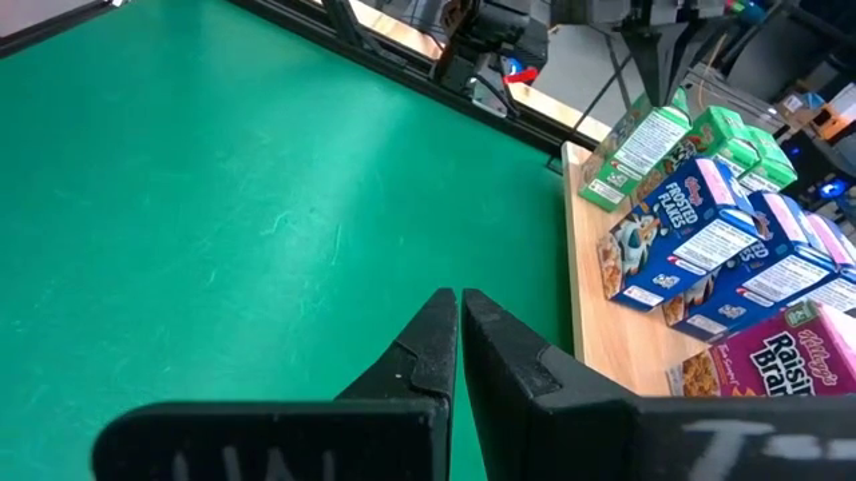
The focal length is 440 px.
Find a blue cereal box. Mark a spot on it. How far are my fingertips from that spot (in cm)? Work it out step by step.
Where the fingertips would meet: at (466, 313), depth ≈ 10.9 cm
Blue cereal box: at (688, 227), depth ≈ 32.2 cm
Ahead = object depth − fingertip depth = 32.2 − 10.9 = 21.3 cm
Right of the fingertips ≈ 18.6 cm
Down from the fingertips ≈ -2.7 cm
Distance = √(ahead² + right² + down²) = √(21.3² + 18.6² + (-2.7)²) = 28.4 cm
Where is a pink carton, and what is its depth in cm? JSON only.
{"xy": [789, 358], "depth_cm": 26.6}
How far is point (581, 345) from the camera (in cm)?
34.2
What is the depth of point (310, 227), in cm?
36.7
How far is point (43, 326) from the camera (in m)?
0.248
